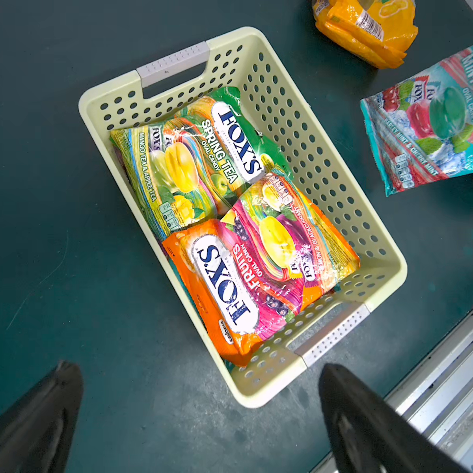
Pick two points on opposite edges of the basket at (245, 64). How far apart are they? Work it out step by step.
True size ≈ 29.6 cm
Edge pixels: (167, 56), (330, 348)
Apparent size = √((330 − 167)² + (348 − 56)²) = 334 px
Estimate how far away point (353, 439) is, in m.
0.079
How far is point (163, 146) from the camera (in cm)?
27.9
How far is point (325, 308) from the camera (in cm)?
27.4
